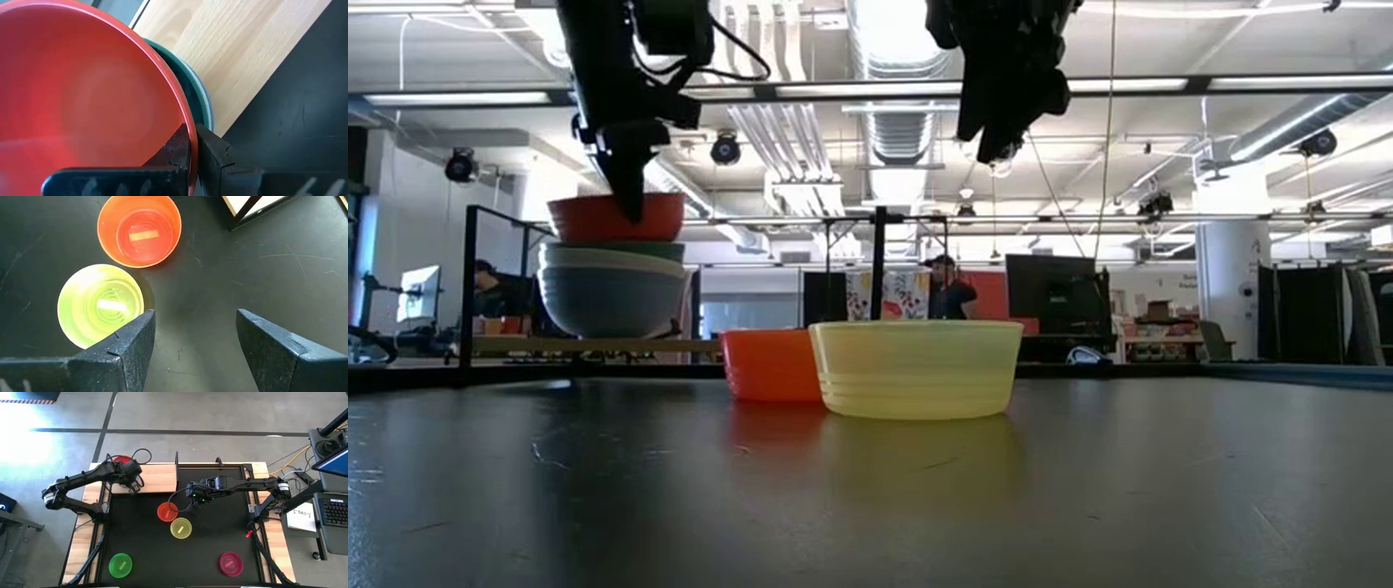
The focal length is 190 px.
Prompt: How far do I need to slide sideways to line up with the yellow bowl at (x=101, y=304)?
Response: 5 in to the left.

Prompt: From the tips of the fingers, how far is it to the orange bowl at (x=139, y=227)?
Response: Approx. 9 in.

